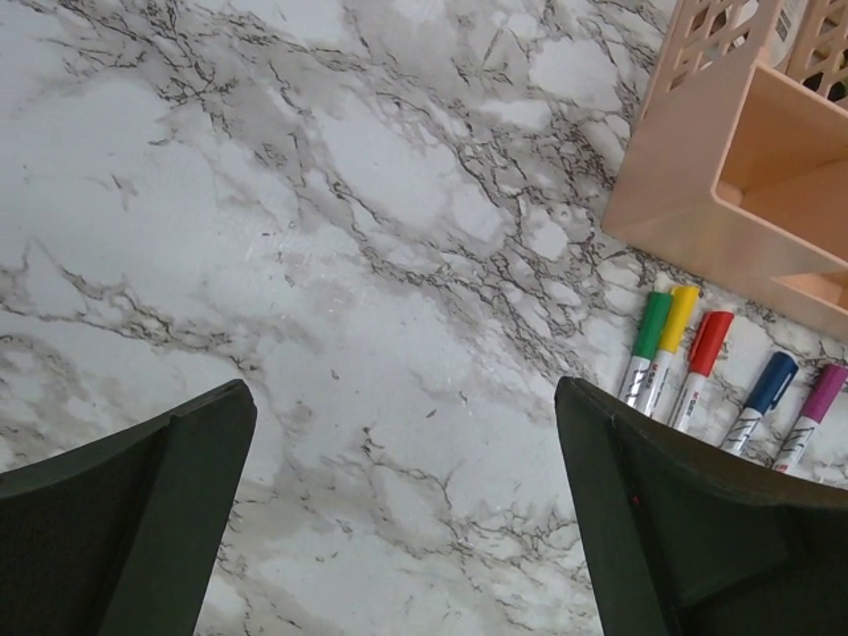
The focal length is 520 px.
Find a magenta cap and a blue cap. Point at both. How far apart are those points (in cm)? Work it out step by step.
Magenta cap: pixel (819, 407), depth ≈ 32.4 cm
Blue cap: pixel (778, 374), depth ≈ 31.4 cm
Difference in the image plane ≈ 3.9 cm
Depth difference = 32.4 − 31.4 = 1.0 cm
Straight-line distance = √(difference in the image plane² + depth difference²) = √(3.9² + 1.0²) = 4.0 cm
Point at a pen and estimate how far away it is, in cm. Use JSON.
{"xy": [713, 327], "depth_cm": 30.7}
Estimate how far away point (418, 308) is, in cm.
27.9
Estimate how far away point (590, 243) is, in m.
0.299
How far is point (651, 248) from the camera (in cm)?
29.5
